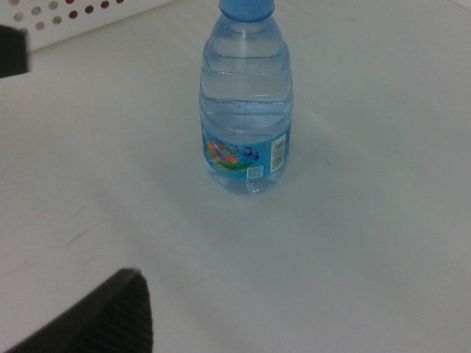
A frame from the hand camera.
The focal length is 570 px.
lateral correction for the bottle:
Left: 4 centimeters
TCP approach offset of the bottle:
25 centimeters
